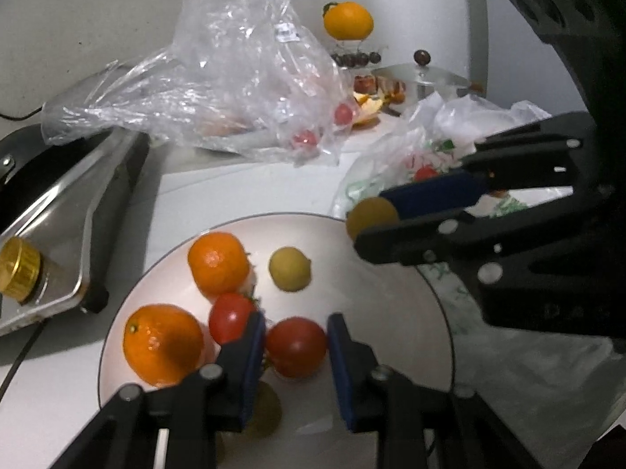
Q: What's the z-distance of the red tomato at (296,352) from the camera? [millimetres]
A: Estimated at 108mm.
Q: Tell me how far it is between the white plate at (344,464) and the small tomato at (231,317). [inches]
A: Just about 3.4in.
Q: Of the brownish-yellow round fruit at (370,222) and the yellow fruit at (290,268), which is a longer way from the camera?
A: The yellow fruit is the farther one.
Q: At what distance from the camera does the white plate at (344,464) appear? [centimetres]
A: Depth: 8.8cm.
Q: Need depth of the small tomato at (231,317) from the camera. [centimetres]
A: I'd say 12.6cm.
